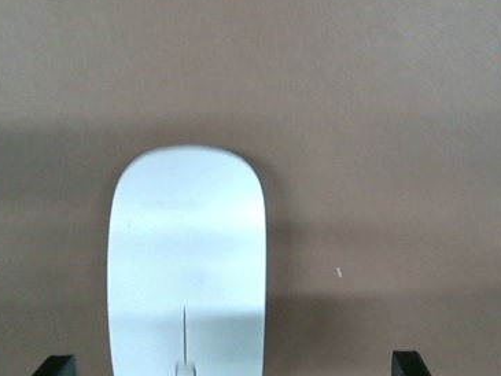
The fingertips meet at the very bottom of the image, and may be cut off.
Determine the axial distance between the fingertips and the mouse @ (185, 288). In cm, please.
3 cm
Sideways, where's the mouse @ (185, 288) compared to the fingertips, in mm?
21 mm left
